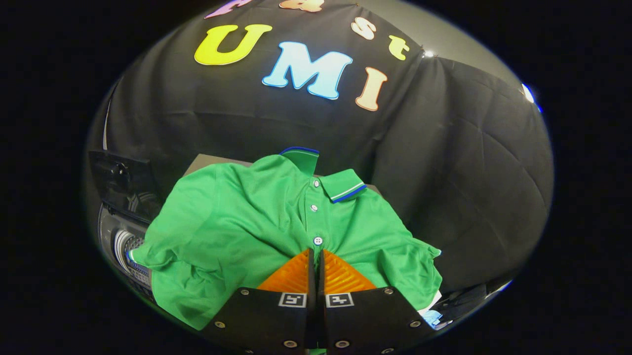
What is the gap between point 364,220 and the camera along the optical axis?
220mm

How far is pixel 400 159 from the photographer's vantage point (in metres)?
0.821

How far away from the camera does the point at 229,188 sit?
0.183 meters

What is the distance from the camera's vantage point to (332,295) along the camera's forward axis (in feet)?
0.214

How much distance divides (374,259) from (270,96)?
0.713 m

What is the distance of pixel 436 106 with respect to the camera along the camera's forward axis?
0.635 metres

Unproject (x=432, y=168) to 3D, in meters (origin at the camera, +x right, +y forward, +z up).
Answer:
(0.600, 0.708, 0.097)

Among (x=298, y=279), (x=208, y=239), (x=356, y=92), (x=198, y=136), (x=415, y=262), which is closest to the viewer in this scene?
(x=298, y=279)

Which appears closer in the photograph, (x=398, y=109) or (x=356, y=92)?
(x=356, y=92)

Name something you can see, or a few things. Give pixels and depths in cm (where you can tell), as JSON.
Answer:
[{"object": "green polo shirt", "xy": [236, 231], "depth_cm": 14.9}, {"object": "black booth cloth", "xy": [469, 188]}, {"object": "washing machine", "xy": [129, 242]}, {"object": "grey tabletop", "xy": [205, 162]}]

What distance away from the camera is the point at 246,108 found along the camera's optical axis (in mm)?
558

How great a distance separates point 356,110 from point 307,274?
0.811 m

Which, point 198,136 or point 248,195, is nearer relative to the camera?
point 248,195

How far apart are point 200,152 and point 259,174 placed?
0.607 metres

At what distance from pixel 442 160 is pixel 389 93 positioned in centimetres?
50.6

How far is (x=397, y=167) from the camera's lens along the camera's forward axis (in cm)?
83.5

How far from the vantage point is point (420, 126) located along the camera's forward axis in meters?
0.720

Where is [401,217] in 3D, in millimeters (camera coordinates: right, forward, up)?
(478, 851, -227)
